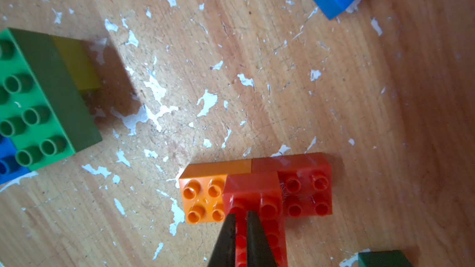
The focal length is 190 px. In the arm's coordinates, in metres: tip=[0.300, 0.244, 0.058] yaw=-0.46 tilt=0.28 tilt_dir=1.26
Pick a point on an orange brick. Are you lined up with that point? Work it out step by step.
Orange brick: pixel (202, 180)
Going straight down, the gripper lands at: (243, 223)
Error right in the image: about -0.027 m
Error up in the image: about 0.008 m
Image right, in the arm's axes = (cos(yaw), sin(yaw)) = (cos(-0.46), sin(-0.46)) = (0.896, -0.444)
Image up, in the arm's axes = (-sin(yaw), cos(yaw)) = (0.444, 0.896)
Move = error right * image right + error up * image up = -0.027 * (0.896, -0.444) + 0.008 * (0.444, 0.896) = (-0.021, 0.019) m
Target = tip + move = (0.300, 0.244) + (-0.021, 0.019) = (0.279, 0.263) m
Distance to move = sqrt((-0.021)^2 + 0.019^2) = 0.028 m
Lined up (within 0.02 m)? 0.028 >= 0.02, so no
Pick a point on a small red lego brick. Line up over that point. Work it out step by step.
Small red lego brick: pixel (304, 171)
Going straight down, the gripper lands at: (243, 223)
Error right in the image: about 0.037 m
Error up in the image: about 0.016 m
Image right, in the arm's axes = (cos(yaw), sin(yaw)) = (cos(-0.46), sin(-0.46)) = (0.896, -0.444)
Image up, in the arm's axes = (-sin(yaw), cos(yaw)) = (0.444, 0.896)
Move = error right * image right + error up * image up = 0.037 * (0.896, -0.444) + 0.016 * (0.444, 0.896) = (0.040, -0.002) m
Target = tip + move = (0.300, 0.244) + (0.040, -0.002) = (0.340, 0.242) m
Distance to move = sqrt(0.040^2 + (-0.002)^2) = 0.040 m
Lined up to begin with (within 0.02 m)? 0.040 >= 0.02, so no
